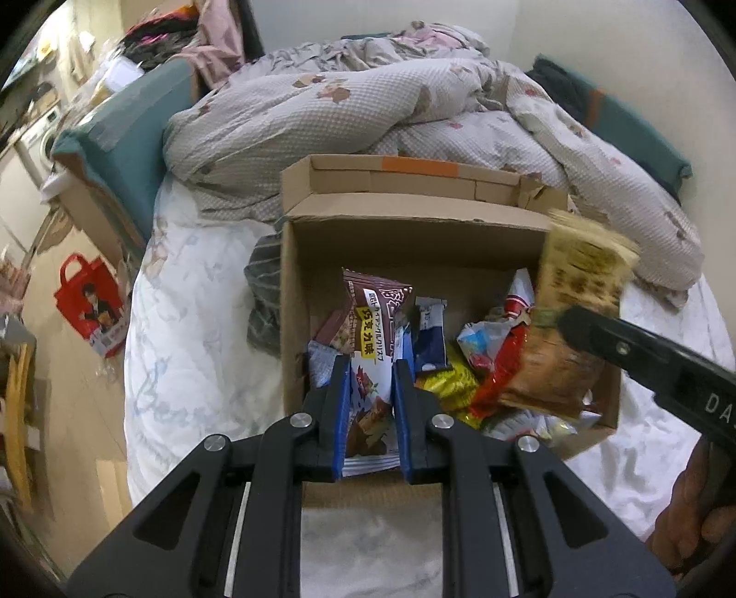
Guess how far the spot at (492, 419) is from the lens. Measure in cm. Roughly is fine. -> ~18 cm
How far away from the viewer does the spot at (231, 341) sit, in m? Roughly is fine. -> ~0.28 m
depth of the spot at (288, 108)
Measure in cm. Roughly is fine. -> ~31 cm
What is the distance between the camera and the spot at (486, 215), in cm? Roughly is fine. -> ~19 cm
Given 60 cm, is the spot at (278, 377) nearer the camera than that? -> yes
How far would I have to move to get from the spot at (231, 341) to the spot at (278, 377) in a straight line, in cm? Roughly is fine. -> ~7 cm
